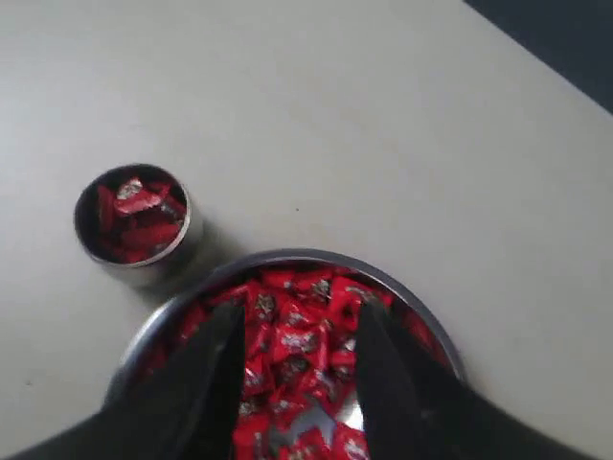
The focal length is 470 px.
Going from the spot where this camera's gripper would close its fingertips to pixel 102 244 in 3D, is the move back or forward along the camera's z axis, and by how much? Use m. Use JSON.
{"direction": "forward", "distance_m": 0.167}

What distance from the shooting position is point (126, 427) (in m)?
0.065

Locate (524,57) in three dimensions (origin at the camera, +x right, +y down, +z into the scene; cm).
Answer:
(20.2, -14.0, 43.8)

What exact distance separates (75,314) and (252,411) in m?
0.140

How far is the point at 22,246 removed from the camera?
0.341 m

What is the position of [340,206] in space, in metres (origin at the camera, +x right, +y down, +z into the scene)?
(0.028, -0.003, 0.377)

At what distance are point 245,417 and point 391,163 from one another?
0.222 meters

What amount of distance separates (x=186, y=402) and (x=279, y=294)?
255 millimetres

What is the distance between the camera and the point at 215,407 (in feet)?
0.271

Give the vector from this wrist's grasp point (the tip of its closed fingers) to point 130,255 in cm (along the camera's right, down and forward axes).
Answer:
(-10.6, -0.4, 17.0)

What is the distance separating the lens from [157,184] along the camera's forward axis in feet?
0.983

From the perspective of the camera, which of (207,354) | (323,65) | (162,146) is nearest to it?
(207,354)

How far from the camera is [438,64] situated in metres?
0.426

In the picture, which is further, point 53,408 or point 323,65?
point 323,65

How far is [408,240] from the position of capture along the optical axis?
0.375 metres

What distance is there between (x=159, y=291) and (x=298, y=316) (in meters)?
0.103

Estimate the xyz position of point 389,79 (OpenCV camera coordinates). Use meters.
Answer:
(0.074, -0.115, 0.417)

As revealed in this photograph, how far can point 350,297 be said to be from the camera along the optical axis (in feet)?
1.038

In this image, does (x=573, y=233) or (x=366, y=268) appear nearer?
(x=366, y=268)

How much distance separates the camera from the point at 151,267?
280 mm

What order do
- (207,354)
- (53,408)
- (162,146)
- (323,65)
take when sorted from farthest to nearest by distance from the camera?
1. (323,65)
2. (162,146)
3. (53,408)
4. (207,354)

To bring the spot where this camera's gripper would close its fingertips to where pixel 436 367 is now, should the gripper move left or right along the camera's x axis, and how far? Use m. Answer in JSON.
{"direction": "right", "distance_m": 0.025}

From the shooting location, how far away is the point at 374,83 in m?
0.414

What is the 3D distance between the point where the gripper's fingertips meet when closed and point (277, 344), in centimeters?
20.4

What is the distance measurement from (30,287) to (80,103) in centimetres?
14.7

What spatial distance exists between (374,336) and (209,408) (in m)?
0.037

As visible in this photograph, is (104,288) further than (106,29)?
No
